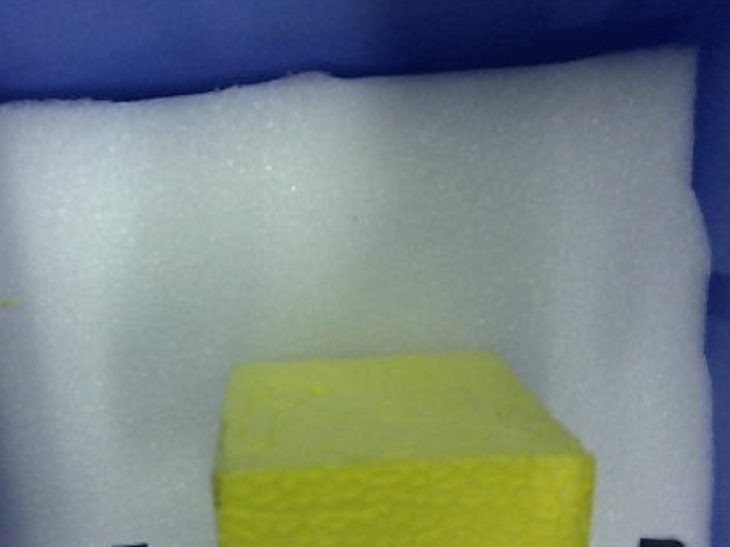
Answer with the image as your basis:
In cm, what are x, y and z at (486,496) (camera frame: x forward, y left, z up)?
(14.2, -2.1, -3.9)

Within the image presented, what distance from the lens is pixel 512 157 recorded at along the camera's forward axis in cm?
19.3

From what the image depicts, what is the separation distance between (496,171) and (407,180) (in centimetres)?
2.1

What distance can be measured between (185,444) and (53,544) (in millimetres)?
40

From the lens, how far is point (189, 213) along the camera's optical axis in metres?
0.189

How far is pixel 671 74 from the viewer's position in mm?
193

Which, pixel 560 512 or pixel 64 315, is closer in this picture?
pixel 560 512

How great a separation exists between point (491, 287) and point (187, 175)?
0.077 m

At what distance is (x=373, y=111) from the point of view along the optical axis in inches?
7.44

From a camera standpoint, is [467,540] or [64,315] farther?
[64,315]

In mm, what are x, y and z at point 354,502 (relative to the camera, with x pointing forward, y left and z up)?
(141, 2, -39)

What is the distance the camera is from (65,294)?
0.190 meters

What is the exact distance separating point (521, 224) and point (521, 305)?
2.0 centimetres

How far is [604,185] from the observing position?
0.642ft

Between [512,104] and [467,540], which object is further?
[512,104]

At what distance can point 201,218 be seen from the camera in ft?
0.622

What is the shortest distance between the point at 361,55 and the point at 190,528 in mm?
121

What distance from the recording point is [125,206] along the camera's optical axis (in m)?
0.188

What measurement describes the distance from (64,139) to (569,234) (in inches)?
4.74

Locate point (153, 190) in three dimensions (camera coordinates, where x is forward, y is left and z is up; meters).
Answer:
(0.187, 0.049, 0.019)

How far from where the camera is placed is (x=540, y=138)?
193 mm
